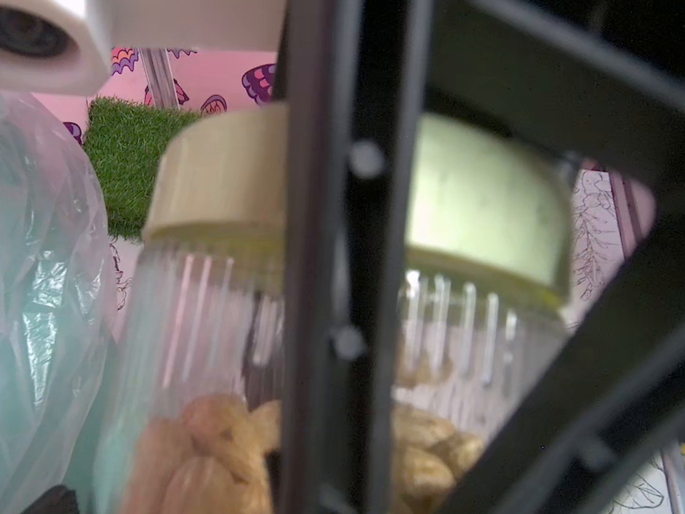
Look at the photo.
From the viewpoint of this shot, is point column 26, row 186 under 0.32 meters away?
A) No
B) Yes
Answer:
B) Yes
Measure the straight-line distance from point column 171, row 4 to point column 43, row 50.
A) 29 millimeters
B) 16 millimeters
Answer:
A) 29 millimeters
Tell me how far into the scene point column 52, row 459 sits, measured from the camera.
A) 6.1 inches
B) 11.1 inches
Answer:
A) 6.1 inches
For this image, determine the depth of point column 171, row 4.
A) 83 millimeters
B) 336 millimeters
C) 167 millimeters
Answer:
A) 83 millimeters
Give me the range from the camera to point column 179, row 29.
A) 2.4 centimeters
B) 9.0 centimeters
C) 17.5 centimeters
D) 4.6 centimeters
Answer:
B) 9.0 centimeters
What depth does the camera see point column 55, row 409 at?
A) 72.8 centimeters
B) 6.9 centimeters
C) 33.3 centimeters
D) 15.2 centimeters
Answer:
D) 15.2 centimeters
